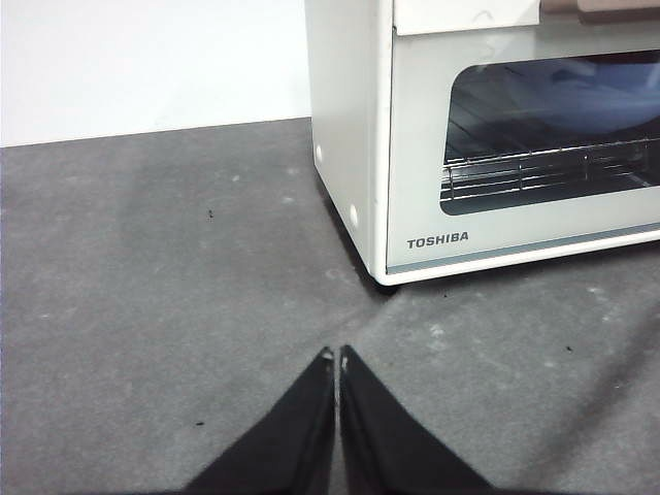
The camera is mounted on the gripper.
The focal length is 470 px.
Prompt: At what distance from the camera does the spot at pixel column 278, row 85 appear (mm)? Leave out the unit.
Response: 675

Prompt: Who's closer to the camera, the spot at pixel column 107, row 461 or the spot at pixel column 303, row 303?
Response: spot at pixel column 107, row 461

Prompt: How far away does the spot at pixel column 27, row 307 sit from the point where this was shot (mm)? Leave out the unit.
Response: 345

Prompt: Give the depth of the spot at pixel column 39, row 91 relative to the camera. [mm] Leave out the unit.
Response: 612

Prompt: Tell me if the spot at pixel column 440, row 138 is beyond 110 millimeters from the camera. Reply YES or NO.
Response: YES

